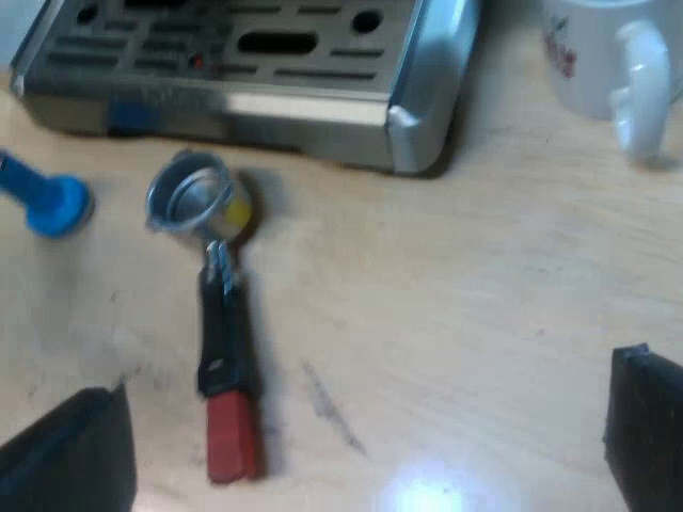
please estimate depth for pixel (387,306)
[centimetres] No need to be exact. 37 centimetres
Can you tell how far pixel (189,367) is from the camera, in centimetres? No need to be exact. 40 centimetres
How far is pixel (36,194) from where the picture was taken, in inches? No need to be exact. 18 inches
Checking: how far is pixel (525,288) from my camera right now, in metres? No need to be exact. 0.35 metres
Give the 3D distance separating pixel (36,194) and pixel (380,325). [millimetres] 258 millimetres
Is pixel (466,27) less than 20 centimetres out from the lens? no
